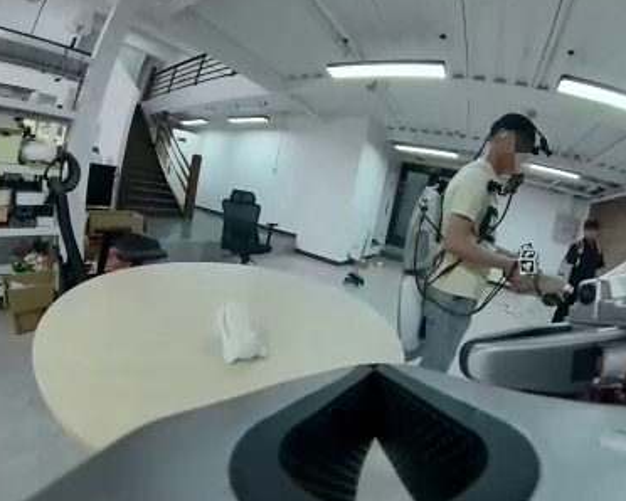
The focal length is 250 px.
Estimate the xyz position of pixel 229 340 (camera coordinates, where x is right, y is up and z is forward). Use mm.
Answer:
(-188, -198, 553)

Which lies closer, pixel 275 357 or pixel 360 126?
pixel 275 357

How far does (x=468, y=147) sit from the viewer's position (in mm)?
3908

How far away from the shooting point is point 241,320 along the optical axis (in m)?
0.592

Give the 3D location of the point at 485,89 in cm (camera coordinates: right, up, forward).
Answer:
(190.2, 188.3, 218.6)

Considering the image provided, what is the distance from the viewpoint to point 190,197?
5.067m

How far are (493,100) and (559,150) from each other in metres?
1.999

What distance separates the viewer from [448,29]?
1594 millimetres

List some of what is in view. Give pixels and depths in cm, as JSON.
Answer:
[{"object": "soap", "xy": [236, 332], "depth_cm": 56.3}]

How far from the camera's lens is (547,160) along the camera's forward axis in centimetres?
313.8

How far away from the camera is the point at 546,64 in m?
1.406

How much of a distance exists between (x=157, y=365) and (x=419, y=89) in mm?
3627

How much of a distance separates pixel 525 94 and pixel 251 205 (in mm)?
3656

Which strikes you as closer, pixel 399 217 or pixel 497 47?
pixel 497 47

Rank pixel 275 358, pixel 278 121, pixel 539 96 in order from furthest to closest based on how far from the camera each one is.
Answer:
1. pixel 278 121
2. pixel 539 96
3. pixel 275 358

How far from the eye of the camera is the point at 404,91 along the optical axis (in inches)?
117.45

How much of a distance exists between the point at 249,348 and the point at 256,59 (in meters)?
3.836

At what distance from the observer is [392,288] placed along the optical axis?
3.797 metres
